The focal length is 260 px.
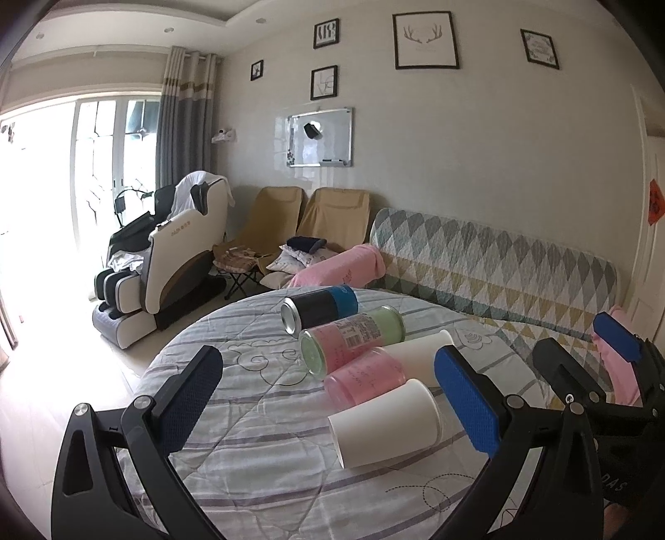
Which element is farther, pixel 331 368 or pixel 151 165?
pixel 151 165

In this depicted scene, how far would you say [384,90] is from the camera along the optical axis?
4.264 ft

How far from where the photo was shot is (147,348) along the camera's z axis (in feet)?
4.18

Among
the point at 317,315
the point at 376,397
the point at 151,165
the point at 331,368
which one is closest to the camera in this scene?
the point at 376,397

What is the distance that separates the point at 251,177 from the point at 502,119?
6.656ft

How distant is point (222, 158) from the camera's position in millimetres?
2303

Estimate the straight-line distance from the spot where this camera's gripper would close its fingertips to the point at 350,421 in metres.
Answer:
0.10

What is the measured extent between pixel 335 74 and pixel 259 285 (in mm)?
1663

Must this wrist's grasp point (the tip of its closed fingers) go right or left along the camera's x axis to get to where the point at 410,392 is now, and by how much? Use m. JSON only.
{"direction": "right", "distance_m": 0.070}

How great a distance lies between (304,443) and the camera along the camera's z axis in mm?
202

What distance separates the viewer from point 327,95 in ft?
4.97

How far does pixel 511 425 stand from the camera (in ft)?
0.16

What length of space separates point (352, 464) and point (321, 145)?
6.051 ft

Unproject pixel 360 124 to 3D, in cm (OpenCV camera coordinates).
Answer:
(21.7, -97.4, 146.9)

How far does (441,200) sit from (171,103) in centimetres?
248.9

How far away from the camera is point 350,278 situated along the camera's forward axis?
3.804 feet

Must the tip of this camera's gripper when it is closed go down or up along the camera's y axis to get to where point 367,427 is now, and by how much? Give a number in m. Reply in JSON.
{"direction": "down", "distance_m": 0.084}

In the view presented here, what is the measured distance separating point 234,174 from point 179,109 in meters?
0.96

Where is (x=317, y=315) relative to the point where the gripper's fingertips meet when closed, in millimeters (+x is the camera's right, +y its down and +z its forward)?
(-13, 25, 228)

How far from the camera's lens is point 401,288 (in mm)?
1336

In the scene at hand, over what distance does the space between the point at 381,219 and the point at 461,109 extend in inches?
33.02

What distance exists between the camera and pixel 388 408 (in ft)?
0.59

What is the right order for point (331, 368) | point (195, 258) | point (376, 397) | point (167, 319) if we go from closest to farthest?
point (376, 397) < point (331, 368) < point (167, 319) < point (195, 258)

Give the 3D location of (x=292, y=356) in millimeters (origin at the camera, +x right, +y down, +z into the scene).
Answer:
(-46, 111, 329)

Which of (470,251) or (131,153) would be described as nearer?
(470,251)

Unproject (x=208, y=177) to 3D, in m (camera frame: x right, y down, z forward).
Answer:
(-0.949, -0.768, 1.795)

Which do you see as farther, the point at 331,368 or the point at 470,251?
the point at 470,251
